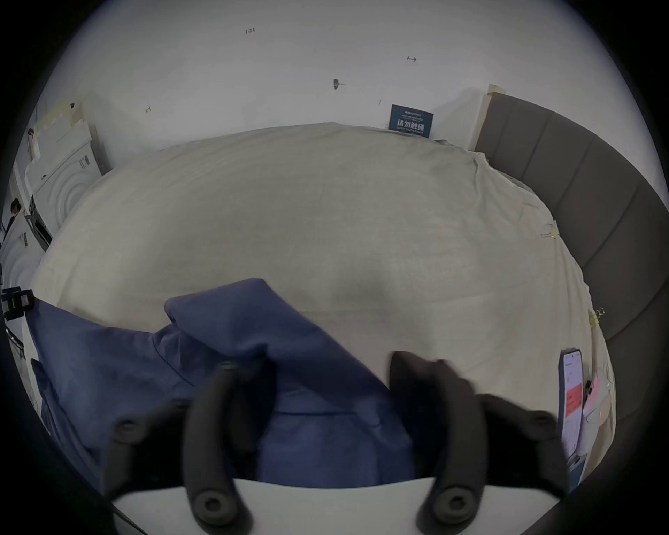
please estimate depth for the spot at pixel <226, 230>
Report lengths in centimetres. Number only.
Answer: 22.5
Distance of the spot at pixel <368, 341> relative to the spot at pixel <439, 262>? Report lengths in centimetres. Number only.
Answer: 12.4
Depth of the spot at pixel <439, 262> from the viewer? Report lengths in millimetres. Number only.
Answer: 204
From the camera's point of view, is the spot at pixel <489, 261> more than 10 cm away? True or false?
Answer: True
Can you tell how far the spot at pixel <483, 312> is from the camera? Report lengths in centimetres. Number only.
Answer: 16.5
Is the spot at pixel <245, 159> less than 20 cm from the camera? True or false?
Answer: False
